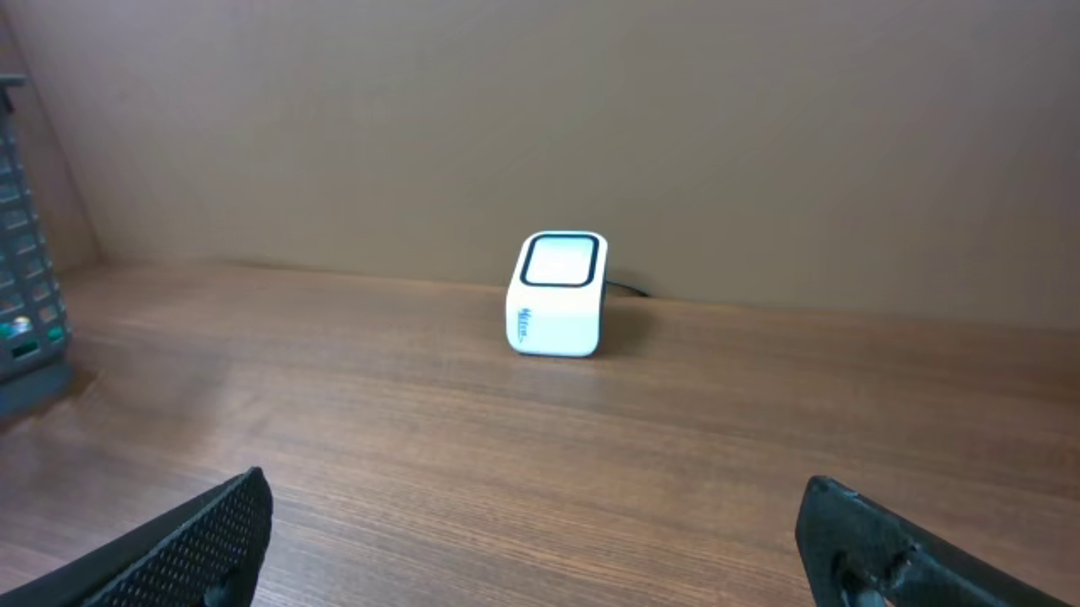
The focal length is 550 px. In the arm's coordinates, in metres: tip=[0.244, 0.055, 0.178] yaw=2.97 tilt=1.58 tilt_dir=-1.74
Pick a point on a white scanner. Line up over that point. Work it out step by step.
White scanner: at (557, 284)
Where the gripper would land: below the picture
Offset right in the picture ≈ 0.013 m
Offset up in the picture ≈ 0.413 m
Picture right, in the arm's axes = (cos(yaw), sin(yaw)) = (cos(2.97), sin(2.97)) = (-0.985, 0.171)
Picture up, in the arm's axes = (-sin(yaw), cos(yaw)) = (-0.171, -0.985)
Move = offset right × picture right + offset up × picture up = 0.013 × (-0.985, 0.171) + 0.413 × (-0.171, -0.985) = (-0.083, -0.405) m
New position = tip + move = (0.244, 0.055) + (-0.083, -0.405) = (0.161, -0.350) m
Length of the move = √((-0.083)² + (-0.405)²) = 0.413 m
Lined up before moving (within 0.02 m)? 0.413 ≥ 0.02, so no
